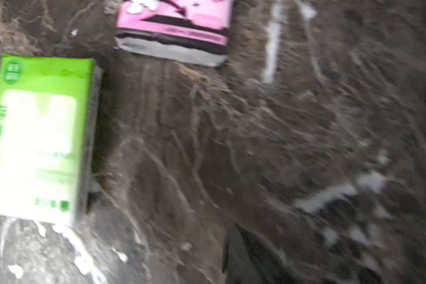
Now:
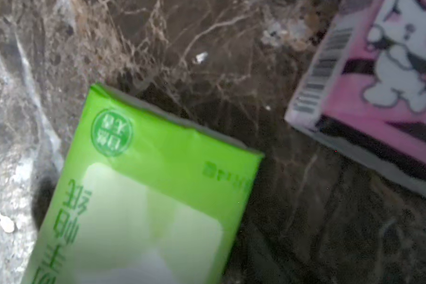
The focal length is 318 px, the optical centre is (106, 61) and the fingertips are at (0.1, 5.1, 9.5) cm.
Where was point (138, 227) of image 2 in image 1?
[34, 114]
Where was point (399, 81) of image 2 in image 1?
out of view
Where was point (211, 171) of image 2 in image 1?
[65, 73]
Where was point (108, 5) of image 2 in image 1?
[18, 21]
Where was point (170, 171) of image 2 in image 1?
[44, 80]
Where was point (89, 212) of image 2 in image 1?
[7, 117]
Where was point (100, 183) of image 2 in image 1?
[10, 99]
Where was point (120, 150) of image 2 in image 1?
[17, 78]
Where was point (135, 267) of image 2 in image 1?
[36, 136]
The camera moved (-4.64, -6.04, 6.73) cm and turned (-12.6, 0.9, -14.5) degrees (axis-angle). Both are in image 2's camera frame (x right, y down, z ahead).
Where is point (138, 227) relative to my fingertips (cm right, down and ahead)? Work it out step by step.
In image 1: (34, 114)
Lens distortion: small
Corrected for the turn = (34, 114) rotated by (12.6, -0.9, 14.5) degrees = (27, 24)
Parallax in y = 24 - 227 = -203 px
Pixels from centre = 24 - 61 = -37 px
Depth = (focal length * move down - pixels from centre * move ahead) / parallax = (318 * (-6.04) - (-37) * 6.73) / (-203) = (-1920.72 - (-249.01)) / (-203) = -1671.71 / (-203) = 8.2 cm
Right of the camera ~ 0.8 cm
Down from the camera ~ 4.0 cm
From the fingertips = (right, down, depth) - fingertips = (0.8, 4.0, 8.2) - (0.1, 5.1, 9.5) = (0.7, -1.1, -1.3) cm
Would the fingertips close on that exact spot? maybe
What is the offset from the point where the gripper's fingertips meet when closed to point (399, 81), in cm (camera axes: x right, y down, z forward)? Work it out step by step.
In image 1: out of view, so can't triangulate
Estimated depth ~ 7.8 cm
Right of the camera = (x - centre x) * depth / focal length = (399 - 106) * 7.8 / 318 = 7.2 cm
Down from the camera = (y - centre y) * depth / focal length = (81 - 61) * 7.8 / 318 = 0.5 cm
From the fingertips = (right, down, depth) - fingertips = (7.2, 0.5, 7.8) - (0.1, 5.1, 9.5) = (7.1, -4.6, -1.7) cm
Would the fingertips close on that exact spot? no
